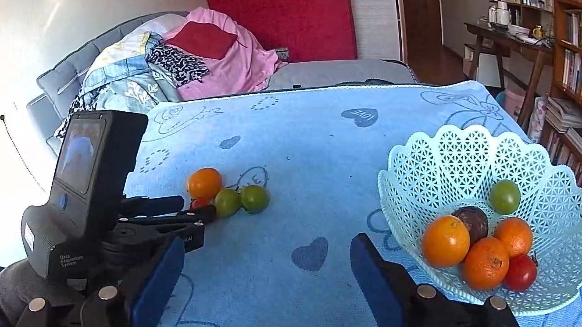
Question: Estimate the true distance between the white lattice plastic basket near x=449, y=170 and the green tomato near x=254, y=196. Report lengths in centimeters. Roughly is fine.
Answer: 21 centimeters

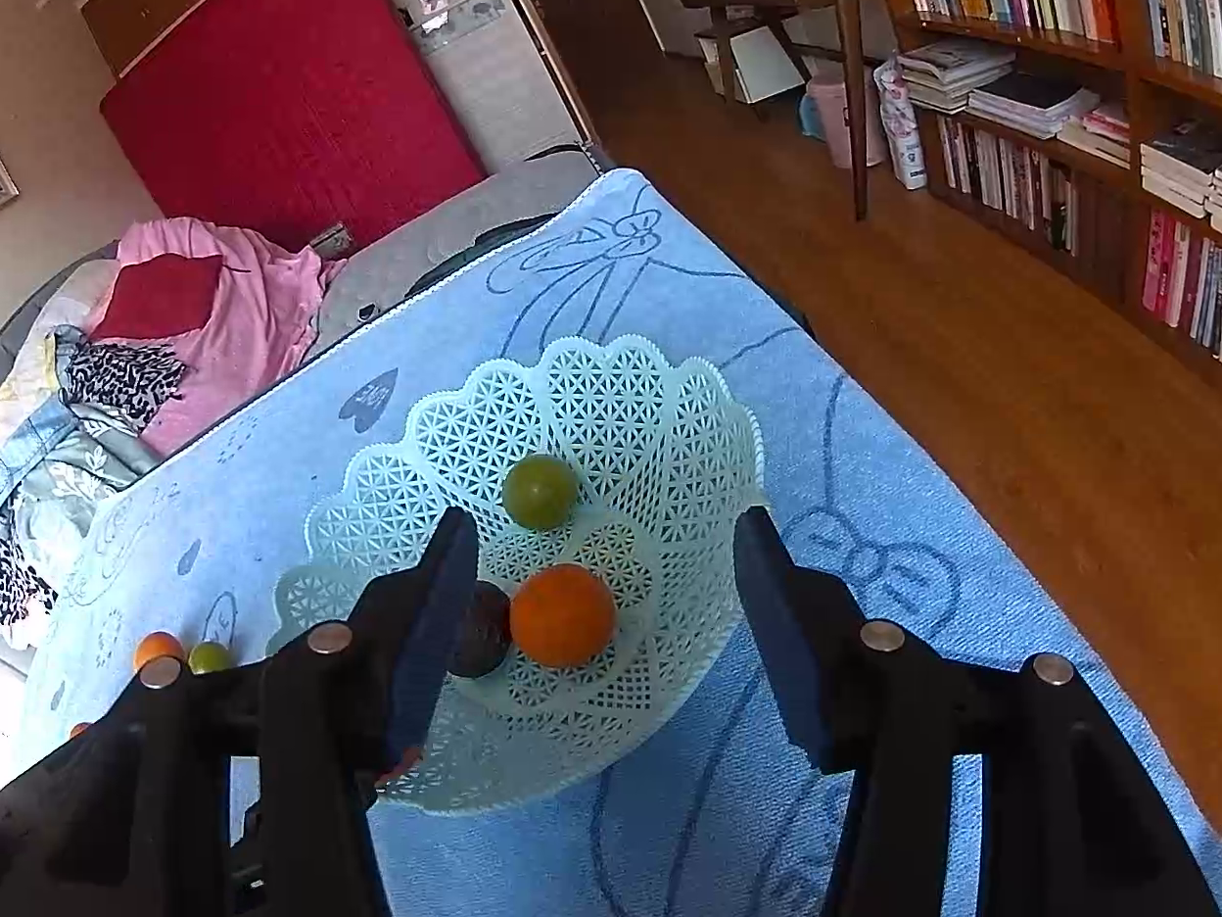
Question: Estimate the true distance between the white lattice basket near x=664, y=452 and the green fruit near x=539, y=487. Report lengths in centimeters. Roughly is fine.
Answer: 6 centimeters

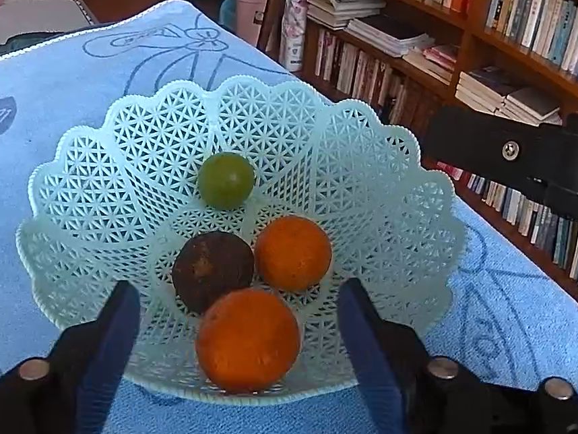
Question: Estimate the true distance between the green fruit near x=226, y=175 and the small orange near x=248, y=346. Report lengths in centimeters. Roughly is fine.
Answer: 13 centimeters

